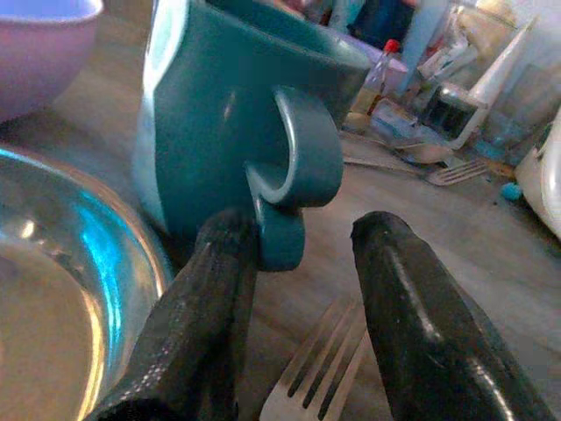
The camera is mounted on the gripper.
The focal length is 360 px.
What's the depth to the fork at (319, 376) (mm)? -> Approx. 113 millimeters
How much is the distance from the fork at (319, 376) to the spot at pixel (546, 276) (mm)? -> Approx. 215 millimeters
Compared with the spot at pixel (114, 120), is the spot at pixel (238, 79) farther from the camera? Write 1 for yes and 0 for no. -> 0
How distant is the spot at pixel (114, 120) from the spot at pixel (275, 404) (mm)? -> Approx. 177 millimeters
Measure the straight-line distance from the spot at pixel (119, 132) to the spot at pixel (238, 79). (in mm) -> Approx. 125 millimeters
